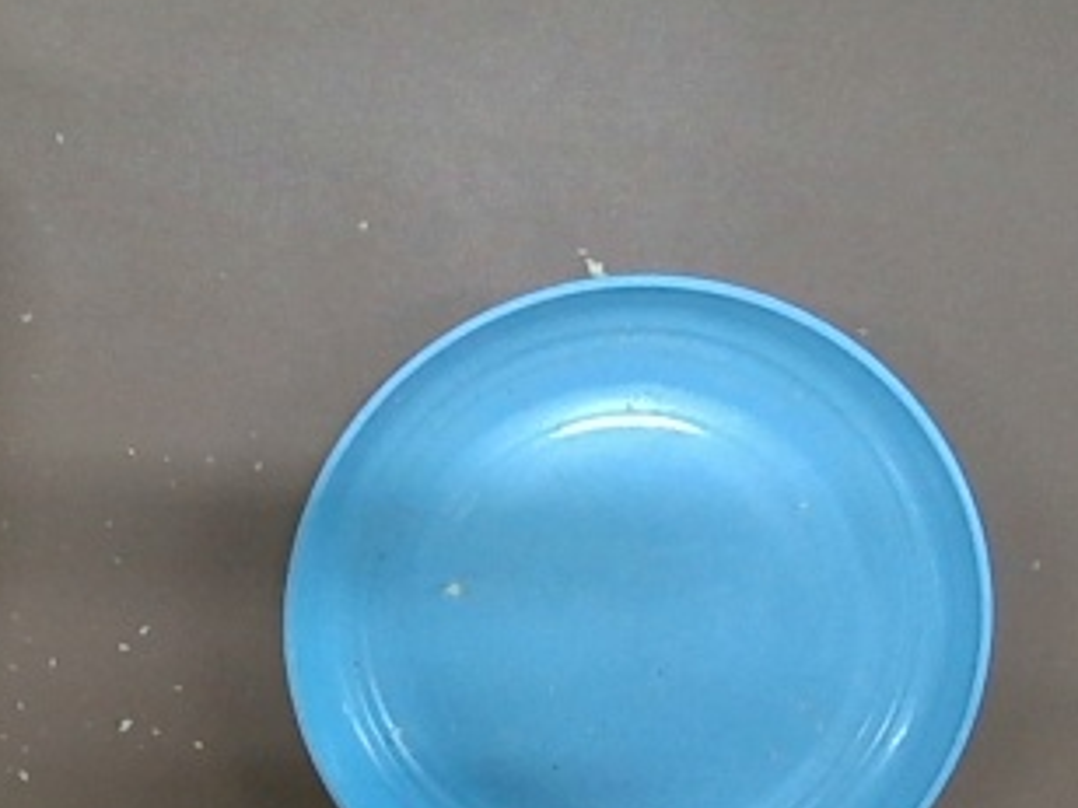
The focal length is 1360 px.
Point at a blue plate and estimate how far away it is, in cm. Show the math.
Location: (638, 599)
Endpoints: (285, 617), (988, 617)
Size in pixels = 988 - 285 = 703 px
True size ≈ 19.8 cm
Distance = focal length · true size / size in pixels = 1360 · 19.8 / 703 = 38.3 cm
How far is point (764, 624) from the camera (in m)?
0.399
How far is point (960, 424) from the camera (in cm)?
39.4
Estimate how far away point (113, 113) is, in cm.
37.8
